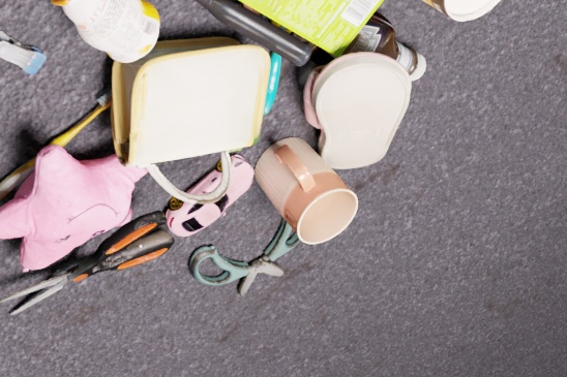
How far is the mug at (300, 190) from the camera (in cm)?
111.3
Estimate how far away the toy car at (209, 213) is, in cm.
111.3
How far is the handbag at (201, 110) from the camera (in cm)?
97.3
